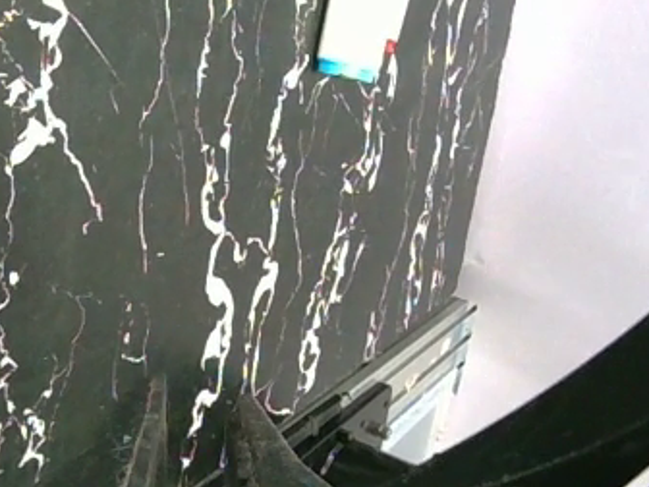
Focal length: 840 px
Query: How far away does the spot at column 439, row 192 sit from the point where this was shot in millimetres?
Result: approximately 632 millimeters
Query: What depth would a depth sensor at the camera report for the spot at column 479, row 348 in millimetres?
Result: approximately 799 millimeters
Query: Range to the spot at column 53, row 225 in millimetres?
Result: approximately 271 millimeters
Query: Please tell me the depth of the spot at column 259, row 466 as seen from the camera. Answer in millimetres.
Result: approximately 103 millimeters
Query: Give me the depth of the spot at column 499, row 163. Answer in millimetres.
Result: approximately 744 millimeters
